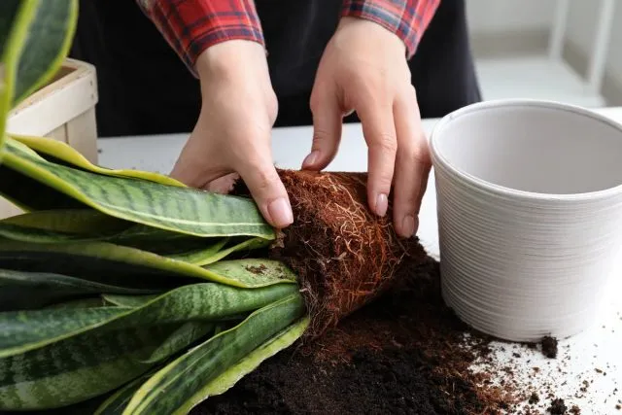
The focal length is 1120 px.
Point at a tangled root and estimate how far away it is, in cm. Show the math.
Pixel: (337, 244)
Opposite edges: (312, 172), (361, 306)
Span in pixels = sqrt((361 - 312)**2 + (306 - 172)**2) = 143 px
Physical span ~ 11.1 cm
Distance = focal length * physical span / span in pixels = 1120 * 11.1 / 143 = 86.9 cm
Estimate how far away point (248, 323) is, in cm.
80.6
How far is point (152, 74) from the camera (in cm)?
126.2
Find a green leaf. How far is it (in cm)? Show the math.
Pixel: (83, 163)
Opposite edges: (9, 134), (184, 187)
Span in pixels = sqrt((184 - 9)**2 + (187 - 134)**2) = 183 px
Physical span ~ 12.3 cm
Distance = focal length * physical span / span in pixels = 1120 * 12.3 / 183 = 75.3 cm
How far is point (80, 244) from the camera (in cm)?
76.1
